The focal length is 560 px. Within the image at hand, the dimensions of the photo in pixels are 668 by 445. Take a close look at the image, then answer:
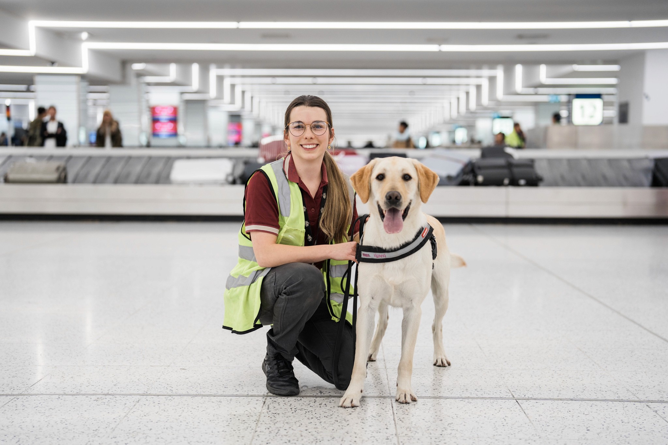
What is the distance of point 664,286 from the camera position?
4.94 m

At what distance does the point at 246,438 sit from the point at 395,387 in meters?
0.82

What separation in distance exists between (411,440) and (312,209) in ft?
3.54

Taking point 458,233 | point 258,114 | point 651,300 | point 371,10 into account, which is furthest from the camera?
point 258,114

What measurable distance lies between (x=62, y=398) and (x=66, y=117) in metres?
16.9

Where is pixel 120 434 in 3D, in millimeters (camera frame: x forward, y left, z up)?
(2115, 808, -800)

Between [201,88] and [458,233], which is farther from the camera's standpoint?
[201,88]

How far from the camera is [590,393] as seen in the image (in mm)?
2561

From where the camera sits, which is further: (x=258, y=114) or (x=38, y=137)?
(x=258, y=114)

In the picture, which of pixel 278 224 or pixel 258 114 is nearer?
pixel 278 224

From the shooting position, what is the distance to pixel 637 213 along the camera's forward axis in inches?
393

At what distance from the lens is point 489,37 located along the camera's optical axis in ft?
48.6

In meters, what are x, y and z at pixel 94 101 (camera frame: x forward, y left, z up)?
(31.89, 13.67, 6.89)

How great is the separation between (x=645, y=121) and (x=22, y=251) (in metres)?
17.3

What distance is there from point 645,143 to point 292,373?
13.5 meters

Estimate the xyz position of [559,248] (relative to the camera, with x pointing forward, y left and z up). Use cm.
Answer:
(737, -297, -34)

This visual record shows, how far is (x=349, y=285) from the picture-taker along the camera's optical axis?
262 cm

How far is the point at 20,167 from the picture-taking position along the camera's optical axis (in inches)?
409

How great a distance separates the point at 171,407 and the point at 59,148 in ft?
37.1

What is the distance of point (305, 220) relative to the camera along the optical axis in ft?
8.46

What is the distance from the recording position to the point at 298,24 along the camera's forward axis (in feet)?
44.9

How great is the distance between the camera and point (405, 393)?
244cm

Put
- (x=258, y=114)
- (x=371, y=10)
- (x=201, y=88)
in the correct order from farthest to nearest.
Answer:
(x=258, y=114)
(x=201, y=88)
(x=371, y=10)
